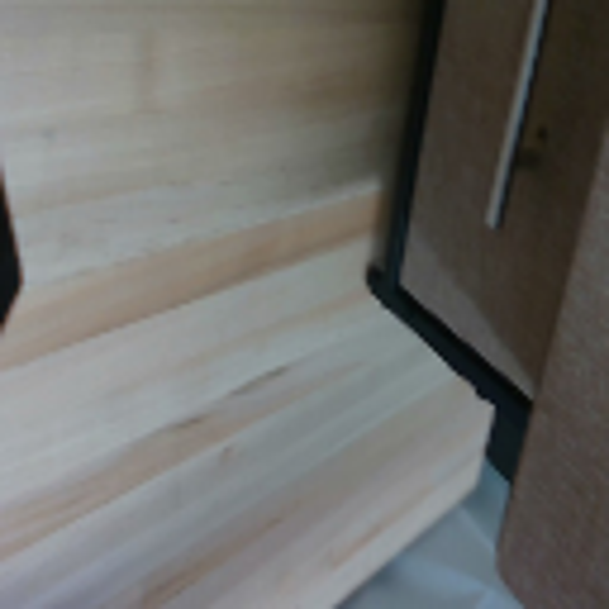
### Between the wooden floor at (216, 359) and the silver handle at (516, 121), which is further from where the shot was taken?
The wooden floor

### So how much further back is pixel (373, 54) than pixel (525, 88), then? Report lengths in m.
0.080 m

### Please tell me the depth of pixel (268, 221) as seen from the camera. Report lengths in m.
0.448 m

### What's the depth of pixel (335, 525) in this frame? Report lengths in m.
0.639 m

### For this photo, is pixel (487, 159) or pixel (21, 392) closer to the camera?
Pixel (21, 392)

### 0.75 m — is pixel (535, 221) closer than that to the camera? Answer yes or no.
Yes

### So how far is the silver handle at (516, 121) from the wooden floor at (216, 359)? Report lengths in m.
0.252 m

